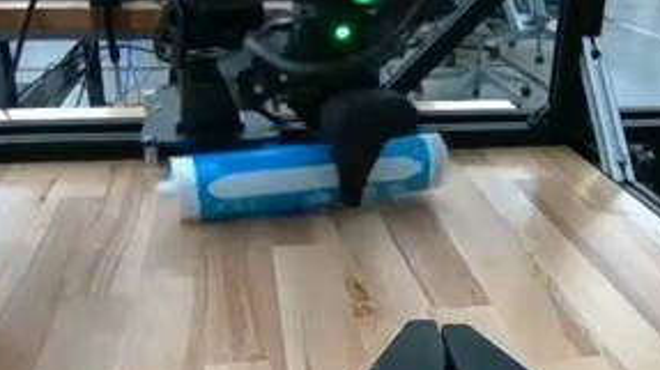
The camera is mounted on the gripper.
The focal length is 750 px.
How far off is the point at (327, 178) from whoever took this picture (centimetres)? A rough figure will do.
58 centimetres
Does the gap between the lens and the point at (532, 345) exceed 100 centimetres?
nope
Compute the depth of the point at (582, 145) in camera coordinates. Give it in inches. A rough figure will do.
29 inches
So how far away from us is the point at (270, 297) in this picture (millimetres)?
470 millimetres
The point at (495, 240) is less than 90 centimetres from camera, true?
yep
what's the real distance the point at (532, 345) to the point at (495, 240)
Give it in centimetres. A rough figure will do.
14 centimetres
